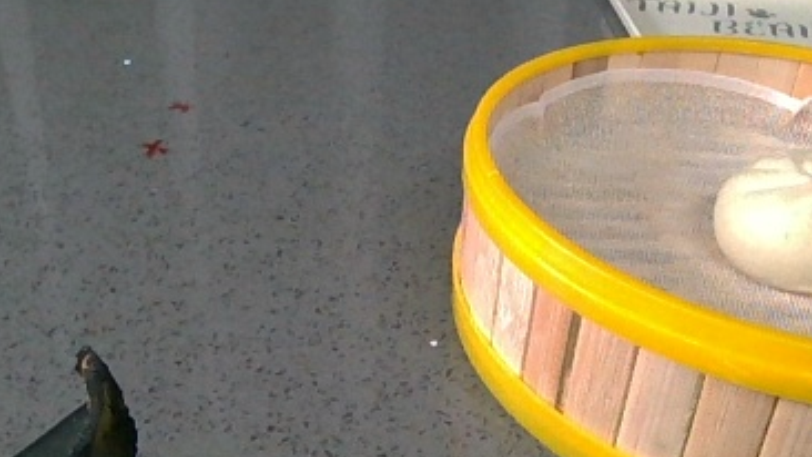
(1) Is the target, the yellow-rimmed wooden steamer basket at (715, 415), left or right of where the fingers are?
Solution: Hmm, right.
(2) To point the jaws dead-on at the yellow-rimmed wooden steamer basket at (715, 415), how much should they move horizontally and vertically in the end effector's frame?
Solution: Move the gripper 6.6 cm to the right and 7.9 cm down.
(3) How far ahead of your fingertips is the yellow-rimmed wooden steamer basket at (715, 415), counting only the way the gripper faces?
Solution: Something like 9.0 cm.
